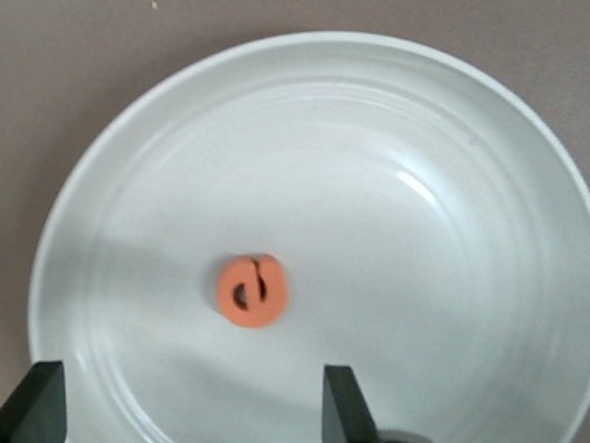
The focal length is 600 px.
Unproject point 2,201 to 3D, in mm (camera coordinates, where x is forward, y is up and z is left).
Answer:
(211, 7, 107)

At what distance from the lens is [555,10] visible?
0.219 m

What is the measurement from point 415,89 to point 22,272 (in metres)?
0.157

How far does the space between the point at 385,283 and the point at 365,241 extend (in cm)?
1.8

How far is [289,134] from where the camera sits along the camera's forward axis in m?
0.212

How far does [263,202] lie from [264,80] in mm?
45

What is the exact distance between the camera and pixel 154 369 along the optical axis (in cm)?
22.7

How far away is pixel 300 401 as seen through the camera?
0.239 m

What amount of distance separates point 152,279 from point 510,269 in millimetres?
131

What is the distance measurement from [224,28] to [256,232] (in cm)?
7.4

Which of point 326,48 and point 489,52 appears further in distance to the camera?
point 489,52

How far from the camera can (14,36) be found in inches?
7.80

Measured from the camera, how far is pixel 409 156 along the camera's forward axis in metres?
0.218

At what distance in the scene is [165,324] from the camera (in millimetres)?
224

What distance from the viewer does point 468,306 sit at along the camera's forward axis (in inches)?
9.32

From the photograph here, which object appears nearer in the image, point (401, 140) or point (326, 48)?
point (326, 48)

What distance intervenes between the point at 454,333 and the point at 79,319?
0.458 feet

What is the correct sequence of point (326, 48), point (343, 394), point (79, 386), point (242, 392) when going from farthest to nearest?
1. point (242, 392)
2. point (79, 386)
3. point (326, 48)
4. point (343, 394)

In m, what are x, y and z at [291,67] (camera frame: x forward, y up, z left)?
(0.196, 0.051, 0.001)

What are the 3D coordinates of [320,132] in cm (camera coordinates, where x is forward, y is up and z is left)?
(21.3, 3.1, -0.9)

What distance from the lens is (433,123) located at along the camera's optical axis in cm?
21.2

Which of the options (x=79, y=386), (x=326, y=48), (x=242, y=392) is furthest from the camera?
(x=242, y=392)

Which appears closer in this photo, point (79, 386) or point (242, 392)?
point (79, 386)
